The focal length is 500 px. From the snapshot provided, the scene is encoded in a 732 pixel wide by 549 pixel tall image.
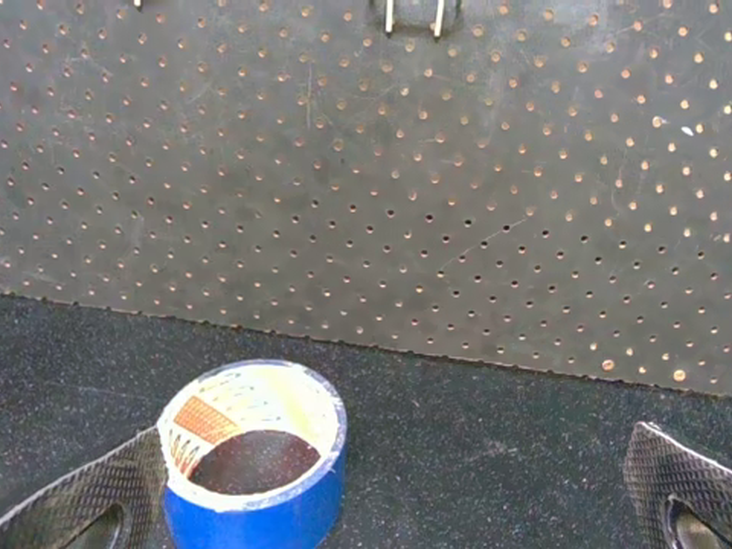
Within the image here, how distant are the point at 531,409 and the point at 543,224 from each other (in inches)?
4.99

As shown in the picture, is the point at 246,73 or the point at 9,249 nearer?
the point at 246,73

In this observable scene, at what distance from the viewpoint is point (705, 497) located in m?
0.071

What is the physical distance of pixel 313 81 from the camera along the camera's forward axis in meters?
0.326

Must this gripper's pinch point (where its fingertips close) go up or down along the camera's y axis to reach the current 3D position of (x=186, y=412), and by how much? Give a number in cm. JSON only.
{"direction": "down", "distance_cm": 4.1}

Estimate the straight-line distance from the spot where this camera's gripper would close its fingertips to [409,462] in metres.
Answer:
0.212

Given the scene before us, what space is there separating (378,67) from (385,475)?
24.8cm

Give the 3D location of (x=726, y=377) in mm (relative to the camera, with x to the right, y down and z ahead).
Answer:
(266, 76, 349)

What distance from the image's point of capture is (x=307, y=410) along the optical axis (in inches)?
11.31

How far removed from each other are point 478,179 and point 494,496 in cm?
19.7

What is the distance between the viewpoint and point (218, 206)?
0.366 metres

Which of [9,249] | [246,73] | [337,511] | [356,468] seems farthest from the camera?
[9,249]

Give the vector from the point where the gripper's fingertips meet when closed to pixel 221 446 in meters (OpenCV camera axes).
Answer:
(-0.090, 0.069, 0.197)

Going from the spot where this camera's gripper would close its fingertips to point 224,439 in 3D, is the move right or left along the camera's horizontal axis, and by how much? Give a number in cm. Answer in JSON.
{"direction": "left", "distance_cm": 9.0}

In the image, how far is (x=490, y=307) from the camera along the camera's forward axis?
0.359 meters

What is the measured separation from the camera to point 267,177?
1.157 ft

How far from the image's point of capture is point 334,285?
14.68 inches

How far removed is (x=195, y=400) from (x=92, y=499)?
20.3 cm

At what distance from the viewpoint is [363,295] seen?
0.371 m

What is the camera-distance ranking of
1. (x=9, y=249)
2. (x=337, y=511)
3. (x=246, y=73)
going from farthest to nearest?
(x=9, y=249) → (x=246, y=73) → (x=337, y=511)

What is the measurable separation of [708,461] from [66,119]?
41.1 cm

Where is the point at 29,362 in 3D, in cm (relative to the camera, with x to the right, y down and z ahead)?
(-22.5, 5.9, 34.7)

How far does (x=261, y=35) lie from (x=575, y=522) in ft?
1.130

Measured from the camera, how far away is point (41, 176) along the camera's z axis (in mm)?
379

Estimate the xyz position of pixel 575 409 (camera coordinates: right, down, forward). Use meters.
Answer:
(0.146, 0.094, 0.338)

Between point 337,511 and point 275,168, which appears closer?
point 337,511
